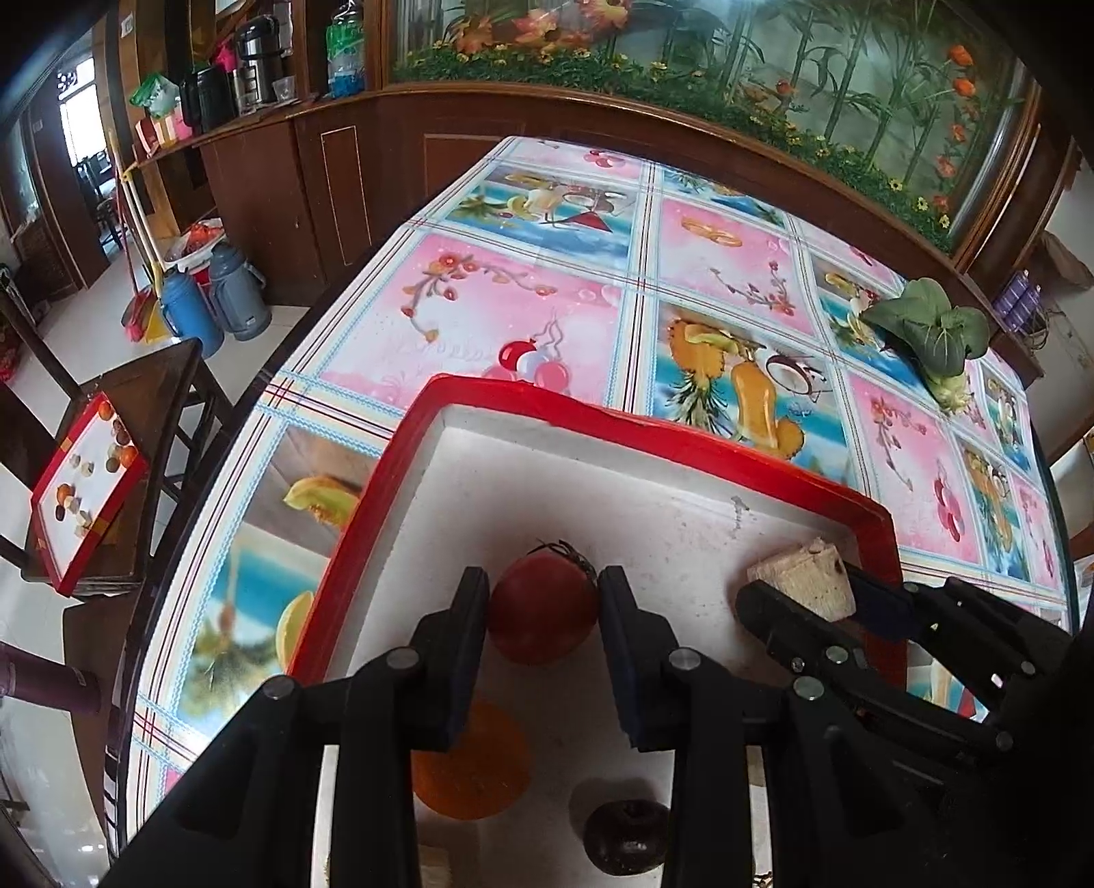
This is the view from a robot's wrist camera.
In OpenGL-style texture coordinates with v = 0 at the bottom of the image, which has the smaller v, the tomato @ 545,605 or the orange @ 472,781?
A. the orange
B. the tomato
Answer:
A. the orange
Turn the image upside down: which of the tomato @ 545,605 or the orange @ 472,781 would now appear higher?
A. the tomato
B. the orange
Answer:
B. the orange
